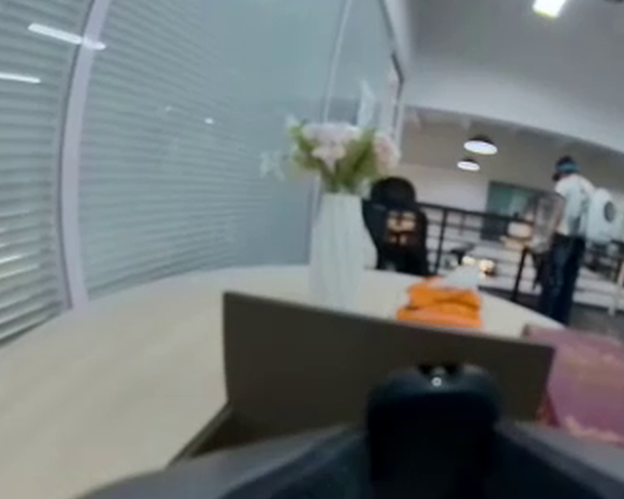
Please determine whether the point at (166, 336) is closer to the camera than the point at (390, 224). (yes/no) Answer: Yes.
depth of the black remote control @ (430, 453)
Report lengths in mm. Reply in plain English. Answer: Estimated at 73 mm.
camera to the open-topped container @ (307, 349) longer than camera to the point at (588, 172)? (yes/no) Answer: No.
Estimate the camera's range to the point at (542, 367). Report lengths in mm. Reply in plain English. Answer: Its depth is about 85 mm.
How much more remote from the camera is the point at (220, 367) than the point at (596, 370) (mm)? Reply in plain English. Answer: I'd say 161 mm.
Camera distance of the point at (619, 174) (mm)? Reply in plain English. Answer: It's 2691 mm away.
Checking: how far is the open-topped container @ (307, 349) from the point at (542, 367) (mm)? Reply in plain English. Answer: I get 104 mm.
